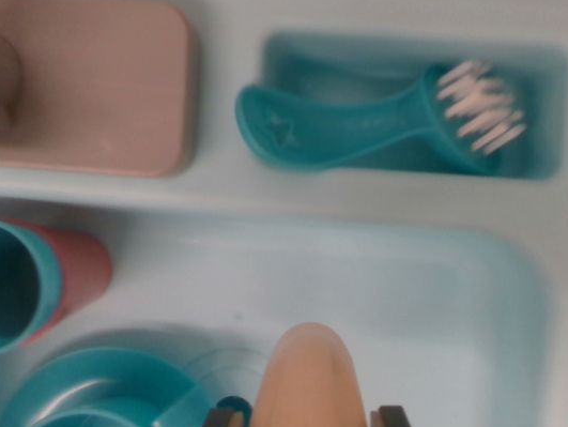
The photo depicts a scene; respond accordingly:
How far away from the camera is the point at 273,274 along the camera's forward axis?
263mm

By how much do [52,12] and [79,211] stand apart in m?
0.096

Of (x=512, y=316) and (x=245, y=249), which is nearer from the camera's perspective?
(x=512, y=316)

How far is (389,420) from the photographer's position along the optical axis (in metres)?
0.138

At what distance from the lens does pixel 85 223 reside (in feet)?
0.872

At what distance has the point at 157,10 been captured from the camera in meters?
0.187

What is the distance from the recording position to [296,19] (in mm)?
198

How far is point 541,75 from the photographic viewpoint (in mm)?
207

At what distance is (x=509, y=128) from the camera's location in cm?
20.8

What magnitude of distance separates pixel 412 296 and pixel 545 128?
0.086 m

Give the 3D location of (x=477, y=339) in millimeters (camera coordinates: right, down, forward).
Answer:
(76, 49, 255)

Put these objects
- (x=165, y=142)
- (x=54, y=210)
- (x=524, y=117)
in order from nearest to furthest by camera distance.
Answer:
(x=165, y=142), (x=524, y=117), (x=54, y=210)

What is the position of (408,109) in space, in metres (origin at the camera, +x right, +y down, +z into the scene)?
(0.039, -0.033, 0.205)

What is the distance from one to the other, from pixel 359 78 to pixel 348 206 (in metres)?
0.057

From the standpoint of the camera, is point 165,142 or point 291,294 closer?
point 165,142

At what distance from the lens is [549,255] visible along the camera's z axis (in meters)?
0.194

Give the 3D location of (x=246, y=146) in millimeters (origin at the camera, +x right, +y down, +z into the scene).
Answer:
(-11, -20, 198)

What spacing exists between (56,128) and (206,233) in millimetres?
88

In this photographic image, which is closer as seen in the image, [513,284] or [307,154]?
[307,154]

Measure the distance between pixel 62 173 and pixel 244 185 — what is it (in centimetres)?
5.4

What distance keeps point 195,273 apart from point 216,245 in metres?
0.014

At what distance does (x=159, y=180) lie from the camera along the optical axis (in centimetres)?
20.0

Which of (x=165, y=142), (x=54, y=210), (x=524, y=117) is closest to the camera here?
(x=165, y=142)
